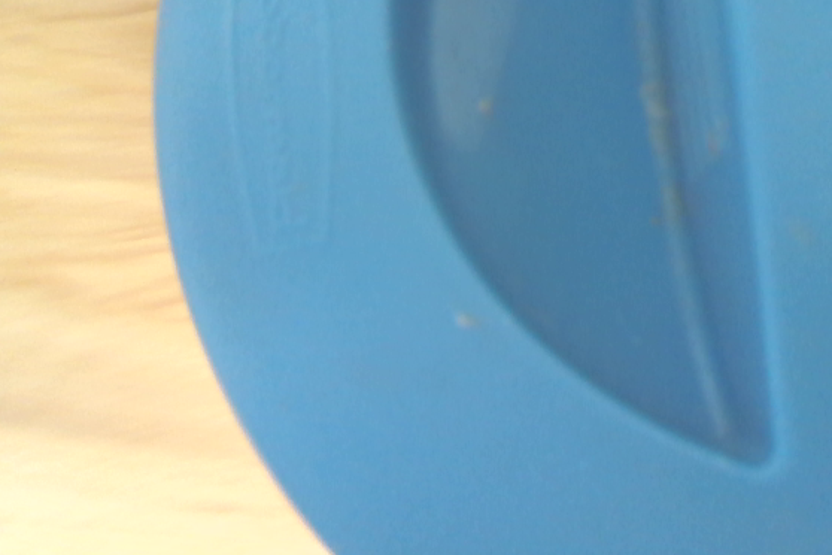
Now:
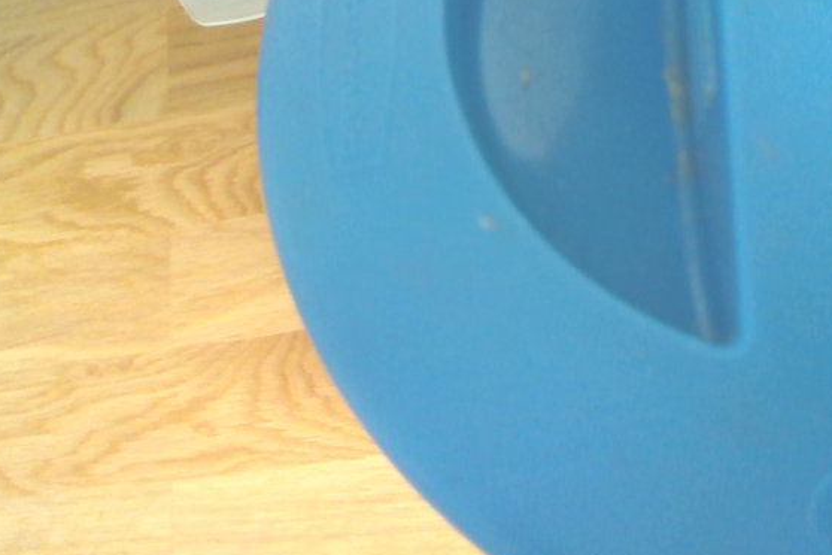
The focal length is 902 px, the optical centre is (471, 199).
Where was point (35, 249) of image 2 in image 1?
[112, 96]
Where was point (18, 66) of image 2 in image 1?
out of view
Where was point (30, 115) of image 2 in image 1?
out of view
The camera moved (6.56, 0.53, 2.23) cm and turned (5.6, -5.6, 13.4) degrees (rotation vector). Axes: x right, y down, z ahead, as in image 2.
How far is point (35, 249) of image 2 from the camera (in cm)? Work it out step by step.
Same point in image 1: (112, 96)
Lens distortion: small
Corrected for the turn = (112, 96) rotated by (-5.6, 5.6, -13.4) degrees = (207, 259)
Parallax in x = 207 − 35 = 172 px
Pixels from centre = 207 − 471 = -264 px
Depth = (focal length × move right − pixels from centre × move ahead) ÷ parallax = (902 × 6.56 − (-264) × 2.23) ÷ 172 = (5917.12 − (-588.72)) ÷ 172 = 6505.84 ÷ 172 = 37.8 cm
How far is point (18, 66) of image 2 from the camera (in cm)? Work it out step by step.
Same point in image 1: out of view, so can't triangulate
Estimated depth ≈ 40.8 cm
